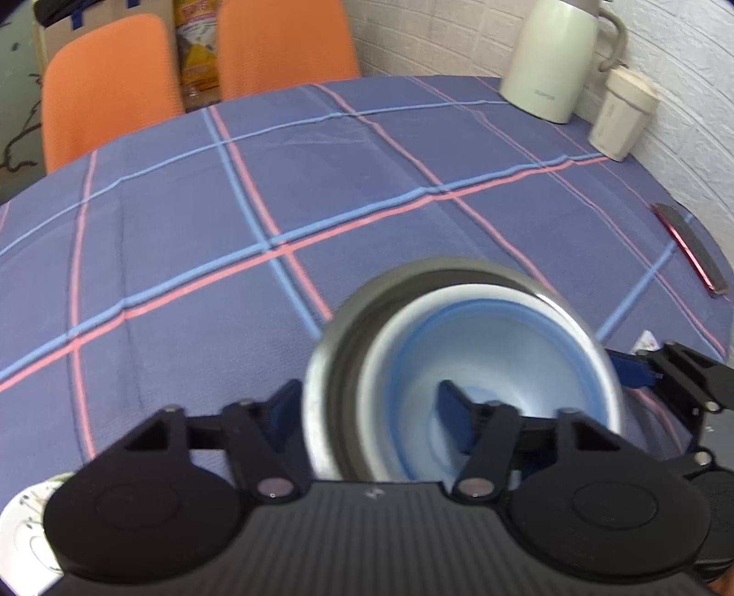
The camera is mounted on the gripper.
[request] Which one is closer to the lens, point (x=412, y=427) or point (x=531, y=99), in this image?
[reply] Point (x=412, y=427).
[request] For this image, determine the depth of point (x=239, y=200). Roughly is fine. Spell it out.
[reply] Twenty-four centimetres.
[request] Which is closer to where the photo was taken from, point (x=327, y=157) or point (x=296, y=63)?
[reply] Point (x=327, y=157).
